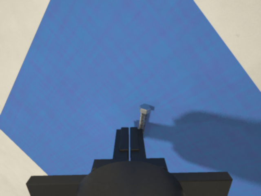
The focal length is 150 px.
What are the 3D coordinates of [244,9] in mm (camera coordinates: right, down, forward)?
(63, -49, 85)

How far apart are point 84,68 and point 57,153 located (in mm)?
160

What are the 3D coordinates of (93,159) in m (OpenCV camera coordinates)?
(-0.050, 0.084, 0.205)

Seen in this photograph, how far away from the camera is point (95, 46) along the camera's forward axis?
0.128m

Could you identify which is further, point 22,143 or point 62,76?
point 22,143

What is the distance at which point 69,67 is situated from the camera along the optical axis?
0.149m

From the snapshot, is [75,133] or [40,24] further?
[75,133]

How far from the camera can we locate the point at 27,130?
234 mm

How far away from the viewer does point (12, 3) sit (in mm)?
140

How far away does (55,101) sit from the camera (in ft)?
0.589

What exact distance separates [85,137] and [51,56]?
0.101 meters

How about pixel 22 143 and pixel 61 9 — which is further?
pixel 22 143

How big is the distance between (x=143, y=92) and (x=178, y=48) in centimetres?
4.5

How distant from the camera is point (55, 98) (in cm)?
17.7

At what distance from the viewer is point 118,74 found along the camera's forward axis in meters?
0.132

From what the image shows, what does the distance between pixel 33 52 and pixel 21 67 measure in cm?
3.3

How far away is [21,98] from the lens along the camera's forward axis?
0.202 m
